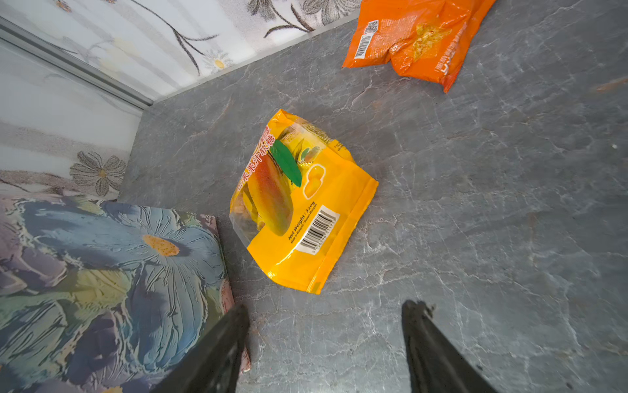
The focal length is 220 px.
**Question:** Are both of these false from the camera's view: 'the orange packet at (417, 34) is right of the gripper' and 'the gripper is left of the orange packet at (417, 34)'?
**Answer:** no

**Question:** If this picture were rotated 90 degrees counterclockwise, which of the orange packet at (417, 34) or the yellow mango packet at (304, 193) would be further left?
**Answer:** the orange packet

**Question:** If paint floods the photo upward from the bottom, does the orange packet at (417, 34) stay clear of it longer than the yellow mango packet at (304, 193)?
**Answer:** yes

**Question:** Seen from the wrist camera, if the arm fetches the orange packet at (417, 34) and brings it back to the gripper's starting point, is the trip out a move to the left?
**Answer:** no

